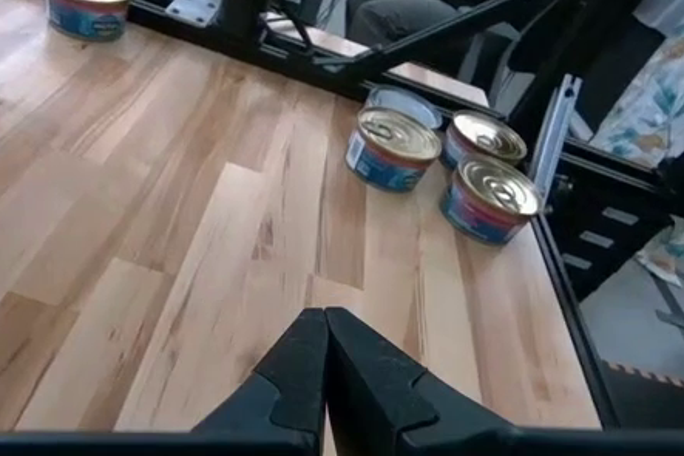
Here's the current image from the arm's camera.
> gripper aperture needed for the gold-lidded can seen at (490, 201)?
Approximately 7.6 cm.
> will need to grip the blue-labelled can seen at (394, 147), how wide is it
Around 7.6 cm, I'd say.
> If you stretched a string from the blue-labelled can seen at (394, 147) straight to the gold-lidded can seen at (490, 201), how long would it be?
It's about 9.8 cm.
